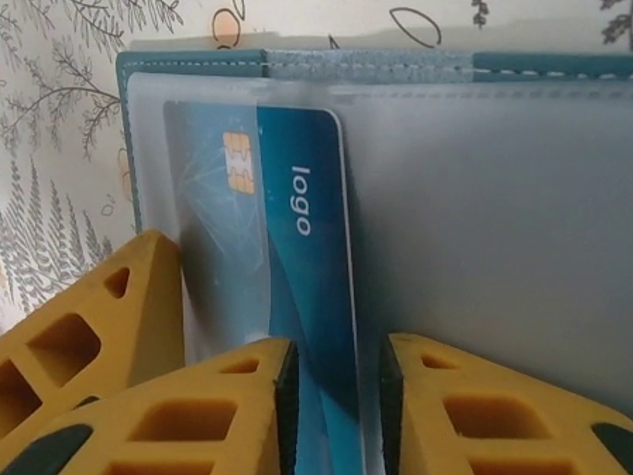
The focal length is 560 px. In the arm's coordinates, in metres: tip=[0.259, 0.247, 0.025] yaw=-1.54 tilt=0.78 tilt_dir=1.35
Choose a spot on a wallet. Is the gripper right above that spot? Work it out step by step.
Wallet: at (566, 217)
Going straight down, the gripper lands at: (364, 347)
Error right in the image ~ 0.031 m
Error up in the image ~ 0.032 m
Image right, in the arm's axes = (cos(yaw), sin(yaw)) = (cos(-1.54), sin(-1.54)) = (0.031, -1.000)
Image up, in the arm's axes = (-sin(yaw), cos(yaw)) = (1.000, 0.031)
Move = error right * image right + error up * image up = 0.031 * (0.031, -1.000) + 0.032 * (1.000, 0.031) = (0.033, -0.030) m
Goal = tip + move = (0.259, 0.247) + (0.033, -0.030) = (0.292, 0.217) m
Distance to move = sqrt(0.033**2 + (-0.030)**2) = 0.045 m
Lined up (within 0.02 m)? 0.045 >= 0.02, so no
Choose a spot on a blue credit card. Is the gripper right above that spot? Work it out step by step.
Blue credit card: at (258, 169)
Going straight down, the gripper lands at: (364, 347)
Error right in the image ~ -0.025 m
Error up in the image ~ 0.028 m
Image right, in the arm's axes = (cos(yaw), sin(yaw)) = (cos(-1.54), sin(-1.54)) = (0.031, -1.000)
Image up, in the arm's axes = (-sin(yaw), cos(yaw)) = (1.000, 0.031)
Move = error right * image right + error up * image up = -0.025 * (0.031, -1.000) + 0.028 * (1.000, 0.031) = (0.027, 0.026) m
Goal = tip + move = (0.259, 0.247) + (0.027, 0.026) = (0.286, 0.273) m
Distance to move = sqrt(0.027**2 + 0.026**2) = 0.037 m
Lined up (within 0.02 m)? 0.037 >= 0.02, so no
